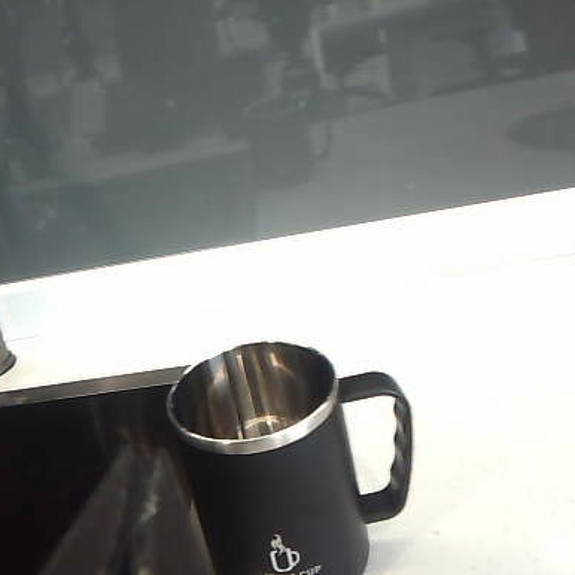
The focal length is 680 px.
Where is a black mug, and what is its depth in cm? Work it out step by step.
Pixel: (255, 411)
Edges: (182, 458), (410, 458)
Apparent span = 410 - 182 = 228 px
Physical span: about 11.7 cm
Depth = focal length * physical span / apparent span = 680 * 11.7 / 228 = 34.9 cm
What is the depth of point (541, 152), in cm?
60.7
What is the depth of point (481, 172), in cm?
61.8
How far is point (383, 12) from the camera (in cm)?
57.9
